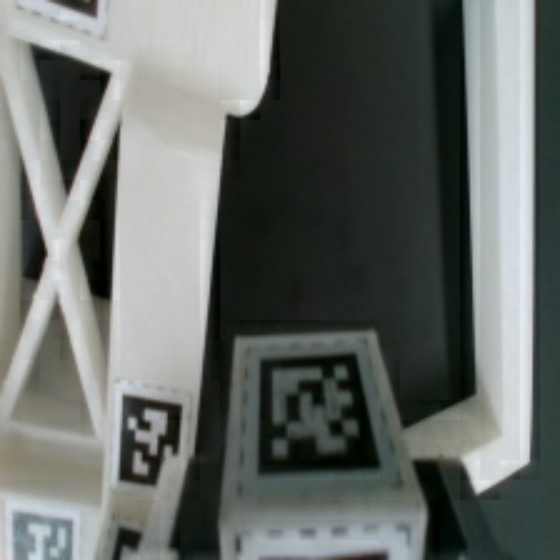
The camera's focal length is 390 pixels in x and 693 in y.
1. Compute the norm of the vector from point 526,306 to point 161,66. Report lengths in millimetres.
218
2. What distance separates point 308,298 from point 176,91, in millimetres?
135
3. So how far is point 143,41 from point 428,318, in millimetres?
203
